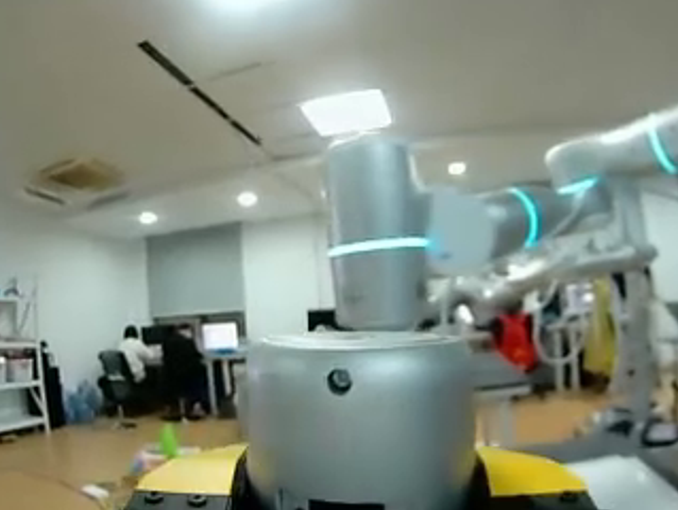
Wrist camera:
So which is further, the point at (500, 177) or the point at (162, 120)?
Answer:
The farther one is the point at (500, 177).
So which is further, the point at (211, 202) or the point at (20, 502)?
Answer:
The farther one is the point at (211, 202).
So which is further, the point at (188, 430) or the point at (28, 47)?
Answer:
The farther one is the point at (188, 430).
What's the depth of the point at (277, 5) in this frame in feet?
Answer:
Its depth is about 6.9 feet.
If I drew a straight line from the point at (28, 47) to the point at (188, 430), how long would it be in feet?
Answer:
12.3 feet
